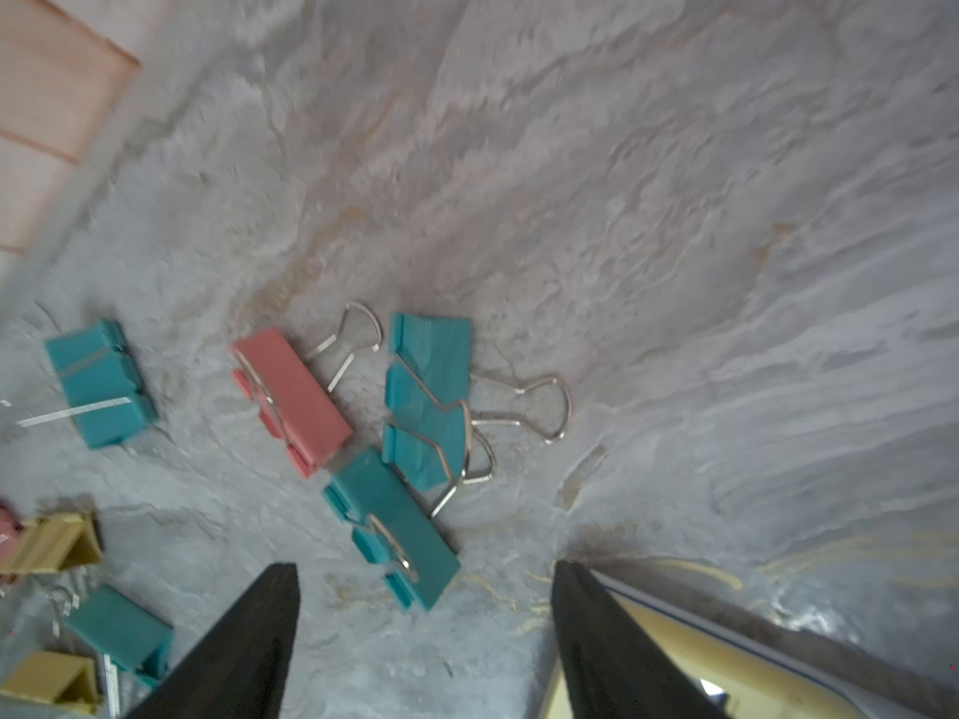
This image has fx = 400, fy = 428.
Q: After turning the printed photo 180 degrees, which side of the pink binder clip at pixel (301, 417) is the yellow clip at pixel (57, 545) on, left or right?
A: Right
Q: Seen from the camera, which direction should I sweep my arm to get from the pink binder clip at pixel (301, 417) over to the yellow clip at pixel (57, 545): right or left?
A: Left
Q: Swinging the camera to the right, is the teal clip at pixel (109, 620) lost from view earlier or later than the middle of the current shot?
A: Earlier
